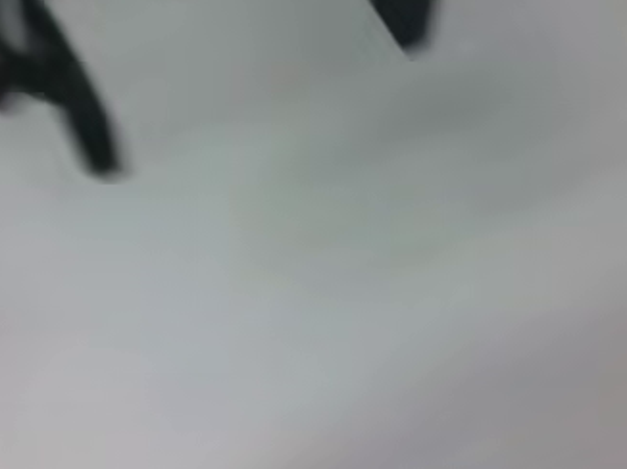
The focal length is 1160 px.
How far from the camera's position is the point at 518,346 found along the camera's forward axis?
14.28 inches

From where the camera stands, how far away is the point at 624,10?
0.462 metres

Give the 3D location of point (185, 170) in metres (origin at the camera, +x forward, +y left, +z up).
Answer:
(0.489, 0.054, 0.027)

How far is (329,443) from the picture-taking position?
361 millimetres

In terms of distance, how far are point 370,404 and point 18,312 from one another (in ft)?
0.538

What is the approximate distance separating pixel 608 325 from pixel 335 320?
8.9 cm

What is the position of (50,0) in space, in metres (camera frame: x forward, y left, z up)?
(0.654, 0.150, 0.134)

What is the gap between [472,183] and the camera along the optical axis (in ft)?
1.382

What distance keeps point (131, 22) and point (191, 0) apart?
34mm

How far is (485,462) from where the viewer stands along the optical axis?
33.8cm

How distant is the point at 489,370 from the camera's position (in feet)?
1.182

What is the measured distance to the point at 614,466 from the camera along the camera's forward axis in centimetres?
32.4

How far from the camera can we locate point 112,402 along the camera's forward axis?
405 mm

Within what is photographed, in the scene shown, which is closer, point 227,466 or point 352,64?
point 227,466

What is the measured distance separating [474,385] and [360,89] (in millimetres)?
169

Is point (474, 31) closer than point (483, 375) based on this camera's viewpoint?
No

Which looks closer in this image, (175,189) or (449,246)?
(449,246)

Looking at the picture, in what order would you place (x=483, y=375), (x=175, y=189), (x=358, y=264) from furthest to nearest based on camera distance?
(x=175, y=189) → (x=358, y=264) → (x=483, y=375)

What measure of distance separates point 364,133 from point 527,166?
0.074 m

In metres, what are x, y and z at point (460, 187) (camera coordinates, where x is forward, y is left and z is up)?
(0.422, -0.053, 0.017)

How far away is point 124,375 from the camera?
0.413 meters

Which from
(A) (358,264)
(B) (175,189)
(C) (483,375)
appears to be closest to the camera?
(C) (483,375)
